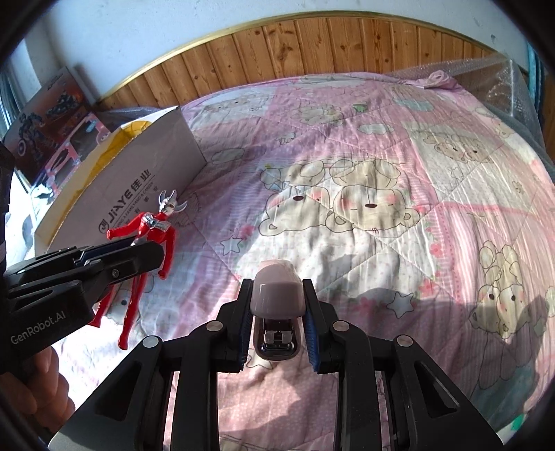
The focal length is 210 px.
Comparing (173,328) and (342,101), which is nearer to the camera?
(173,328)

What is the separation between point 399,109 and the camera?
1.144 ft

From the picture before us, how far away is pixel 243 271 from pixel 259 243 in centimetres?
3.6

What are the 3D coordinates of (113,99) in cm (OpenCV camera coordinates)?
(-68.0, -55.2, 58.0)

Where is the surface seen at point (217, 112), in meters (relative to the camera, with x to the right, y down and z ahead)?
(-0.158, -0.322, 0.510)

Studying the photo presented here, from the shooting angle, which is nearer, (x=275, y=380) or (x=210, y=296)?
(x=275, y=380)

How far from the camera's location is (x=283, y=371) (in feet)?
0.48

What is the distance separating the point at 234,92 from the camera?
56.5 centimetres

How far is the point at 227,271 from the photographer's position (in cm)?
21.7

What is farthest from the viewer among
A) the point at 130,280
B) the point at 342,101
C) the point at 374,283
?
the point at 342,101

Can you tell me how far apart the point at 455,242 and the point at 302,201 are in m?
0.19

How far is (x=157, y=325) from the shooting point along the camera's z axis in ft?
0.63

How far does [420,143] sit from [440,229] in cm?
17.7

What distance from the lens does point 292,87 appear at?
0.52m

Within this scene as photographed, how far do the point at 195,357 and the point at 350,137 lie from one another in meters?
0.35

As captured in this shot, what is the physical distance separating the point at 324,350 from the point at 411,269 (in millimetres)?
151

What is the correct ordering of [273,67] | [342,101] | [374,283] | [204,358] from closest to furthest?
[204,358] < [374,283] < [342,101] < [273,67]

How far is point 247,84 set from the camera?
562 millimetres

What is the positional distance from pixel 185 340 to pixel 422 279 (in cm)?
19.5

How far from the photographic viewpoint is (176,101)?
0.62m

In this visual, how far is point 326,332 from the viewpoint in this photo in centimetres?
7.5

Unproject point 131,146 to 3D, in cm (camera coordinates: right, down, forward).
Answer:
(-18.2, -10.7, 21.3)

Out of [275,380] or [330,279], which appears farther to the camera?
[330,279]
